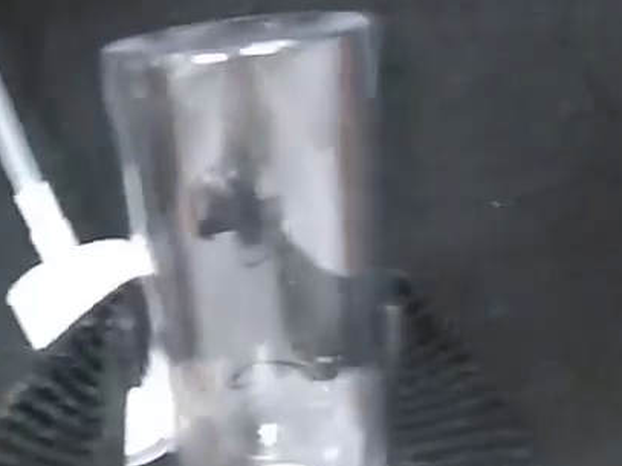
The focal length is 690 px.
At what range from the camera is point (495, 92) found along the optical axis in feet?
0.45

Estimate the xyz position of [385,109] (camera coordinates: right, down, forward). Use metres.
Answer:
(0.014, -0.024, 0.134)

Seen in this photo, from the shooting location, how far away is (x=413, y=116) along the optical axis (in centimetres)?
13.5

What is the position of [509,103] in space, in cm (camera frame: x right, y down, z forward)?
(3.8, -2.5, 13.7)

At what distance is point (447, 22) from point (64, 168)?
0.08 m

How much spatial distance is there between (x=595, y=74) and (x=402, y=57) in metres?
0.04

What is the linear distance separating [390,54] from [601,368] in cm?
8.7

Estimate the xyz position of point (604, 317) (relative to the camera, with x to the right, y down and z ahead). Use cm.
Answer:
(6.4, 1.8, 15.8)

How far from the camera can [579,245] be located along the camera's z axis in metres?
0.15

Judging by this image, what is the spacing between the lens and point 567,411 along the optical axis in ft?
0.55

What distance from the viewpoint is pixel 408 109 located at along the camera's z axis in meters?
0.13

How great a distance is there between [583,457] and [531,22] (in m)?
0.10

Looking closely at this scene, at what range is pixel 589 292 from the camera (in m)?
0.16

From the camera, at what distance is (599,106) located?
0.14 m

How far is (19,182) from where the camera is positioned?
128mm

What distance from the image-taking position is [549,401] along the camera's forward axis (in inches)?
6.49
